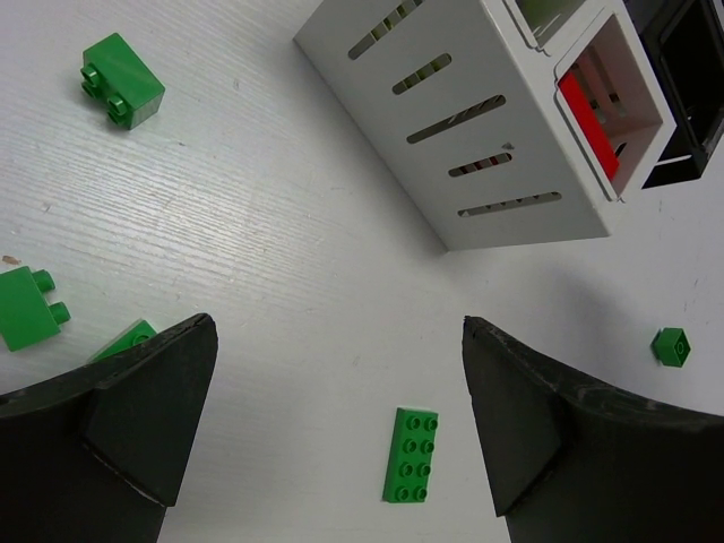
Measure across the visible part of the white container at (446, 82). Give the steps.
Real size ≈ 19.6 cm
Opposite edges: (359, 125), (673, 125)
Size in pixels = 673 - 359 = 314 px
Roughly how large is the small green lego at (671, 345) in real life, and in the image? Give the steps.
Real size ≈ 4.2 cm
Opposite edges: (671, 328), (671, 365)
Size in pixels = 365 - 328 = 37 px
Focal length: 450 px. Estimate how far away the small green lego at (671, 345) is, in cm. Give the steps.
Distance = focal length · real size / size in pixels = 450 · 4.2 / 37 = 51.1 cm
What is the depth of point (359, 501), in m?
0.30
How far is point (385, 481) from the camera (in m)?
0.31
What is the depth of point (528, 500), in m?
0.09
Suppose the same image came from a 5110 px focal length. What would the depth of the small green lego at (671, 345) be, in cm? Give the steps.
Distance = focal length · real size / size in pixels = 5110 · 4.2 / 37 = 580.1 cm
